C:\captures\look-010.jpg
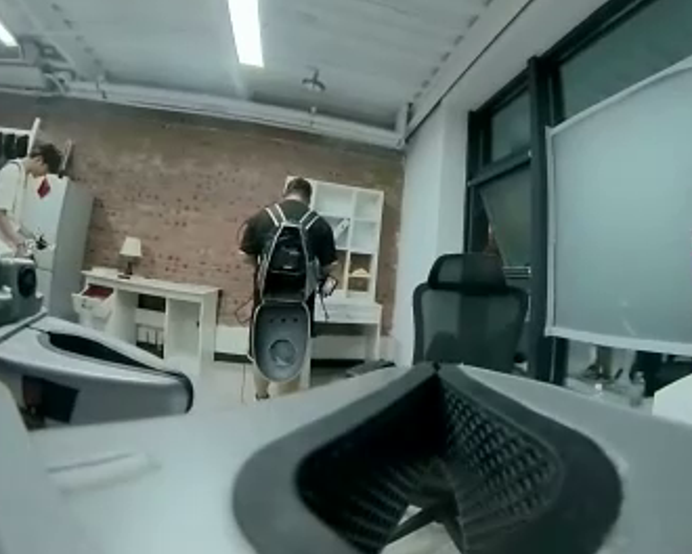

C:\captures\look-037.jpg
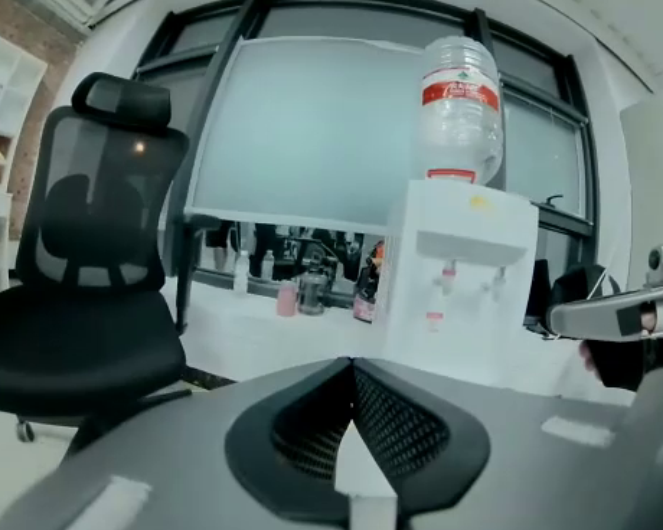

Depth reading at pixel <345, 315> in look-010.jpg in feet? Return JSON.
{"answer_ft": 9.5}

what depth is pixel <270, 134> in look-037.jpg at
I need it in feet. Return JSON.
{"answer_ft": 3.5}

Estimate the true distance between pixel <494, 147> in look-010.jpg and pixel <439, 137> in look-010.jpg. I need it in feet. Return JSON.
{"answer_ft": 1.6}

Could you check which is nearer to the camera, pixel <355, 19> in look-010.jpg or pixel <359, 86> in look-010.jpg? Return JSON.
{"answer": "pixel <355, 19> in look-010.jpg"}

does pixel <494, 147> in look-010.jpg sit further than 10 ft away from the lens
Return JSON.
{"answer": false}

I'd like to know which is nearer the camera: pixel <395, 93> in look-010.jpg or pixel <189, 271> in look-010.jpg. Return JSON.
{"answer": "pixel <395, 93> in look-010.jpg"}

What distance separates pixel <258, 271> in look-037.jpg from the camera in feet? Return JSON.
{"answer_ft": 3.9}

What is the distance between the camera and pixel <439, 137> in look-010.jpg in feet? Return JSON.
{"answer_ft": 8.0}

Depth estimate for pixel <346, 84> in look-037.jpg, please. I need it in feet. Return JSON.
{"answer_ft": 3.3}

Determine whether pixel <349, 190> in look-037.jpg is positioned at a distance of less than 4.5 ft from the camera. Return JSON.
{"answer": true}

